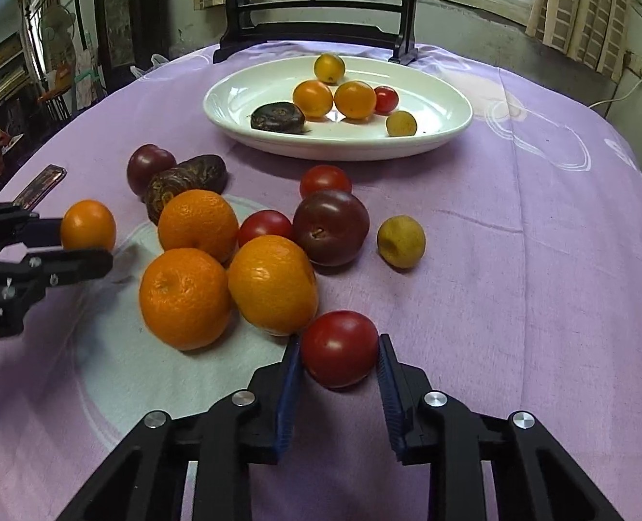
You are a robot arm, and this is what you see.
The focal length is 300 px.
**Question:** Of the purple tablecloth at (532,277) and the glossy red tomato at (339,349), which sits deeper in the scene?
(A) the glossy red tomato
(B) the purple tablecloth
**Answer:** B

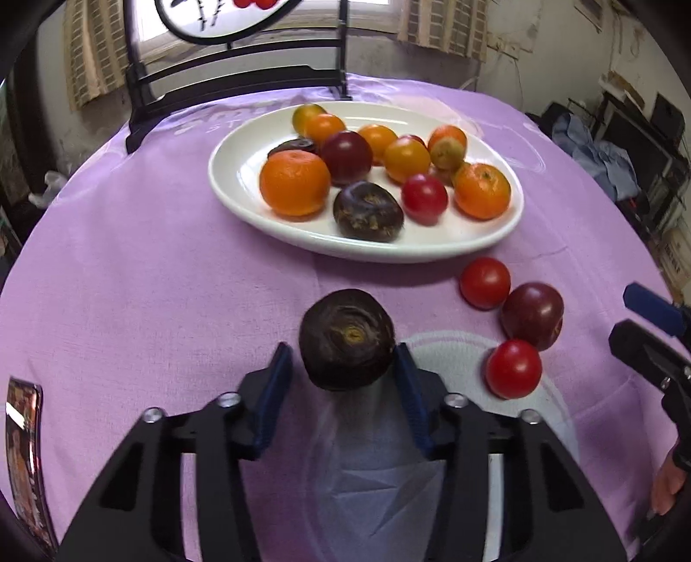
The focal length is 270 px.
**Question:** Of pixel (513,212) and pixel (414,256), which sits deeper in the scene?
(A) pixel (414,256)
(B) pixel (513,212)
**Answer:** B

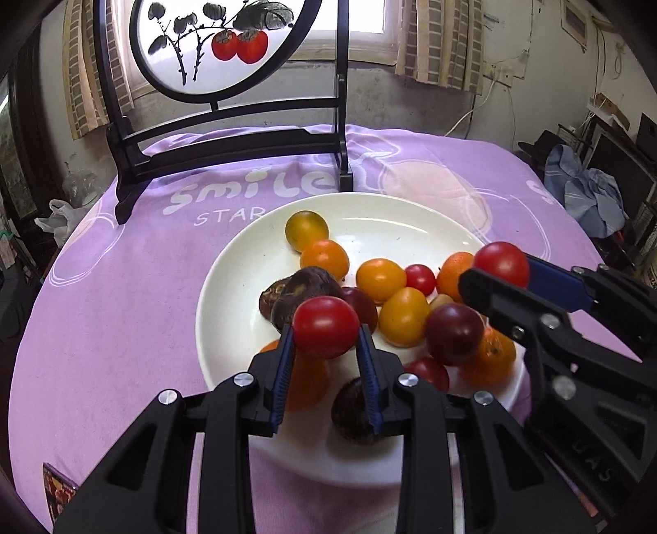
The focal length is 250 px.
**Question:** Of the round painted screen at (220,74) and the red tomato at (326,326), which sits deeper in the scene?
(A) the red tomato
(B) the round painted screen
**Answer:** B

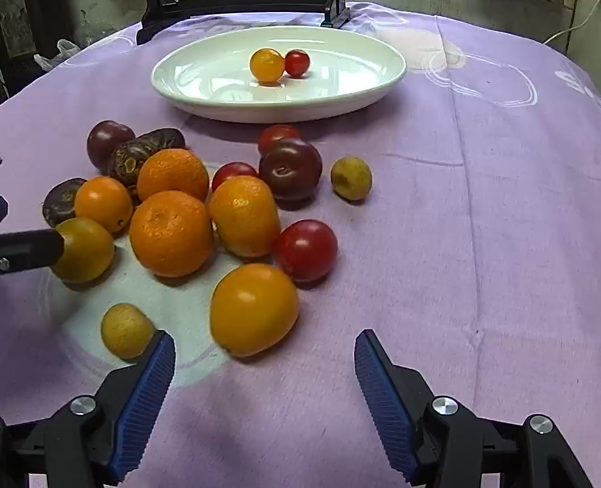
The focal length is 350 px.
**Question:** Of the purple cloth at (521,229) and the red tomato at (296,62), which sits deeper in the scene?
(A) the purple cloth
(B) the red tomato
**Answer:** B

